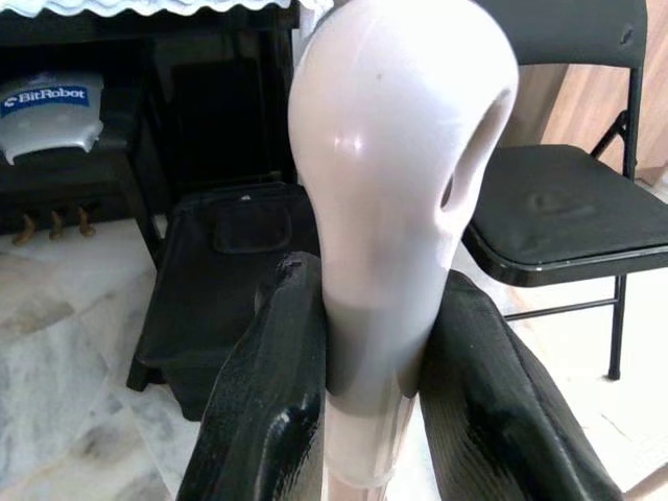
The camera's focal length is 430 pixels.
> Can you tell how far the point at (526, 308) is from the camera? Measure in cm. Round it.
105 cm
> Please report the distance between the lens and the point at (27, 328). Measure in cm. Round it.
97 cm
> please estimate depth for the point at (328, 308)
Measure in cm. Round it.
8 cm
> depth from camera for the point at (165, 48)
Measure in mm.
863 mm
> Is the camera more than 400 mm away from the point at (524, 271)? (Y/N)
Y
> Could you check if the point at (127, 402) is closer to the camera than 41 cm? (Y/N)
N
